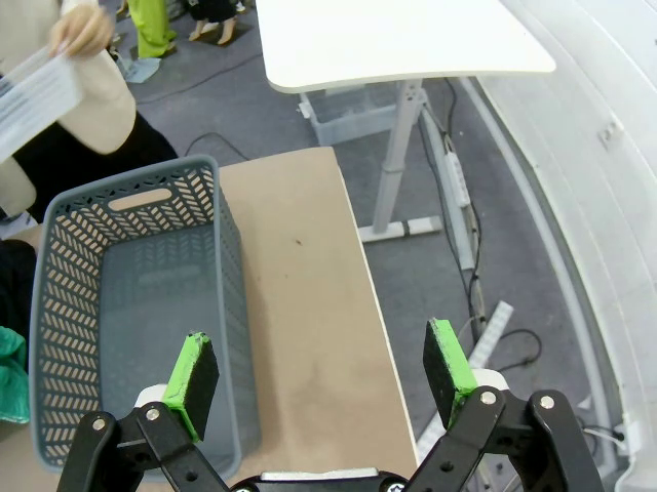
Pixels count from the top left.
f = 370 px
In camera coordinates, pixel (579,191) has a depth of 121cm.
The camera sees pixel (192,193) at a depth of 40cm.
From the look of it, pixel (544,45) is 113cm from the camera.
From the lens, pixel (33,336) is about 29cm away.
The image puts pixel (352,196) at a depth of 154cm.
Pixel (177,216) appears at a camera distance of 44cm.
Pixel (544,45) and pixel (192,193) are 143cm apart.
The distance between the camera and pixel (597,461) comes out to 101cm.
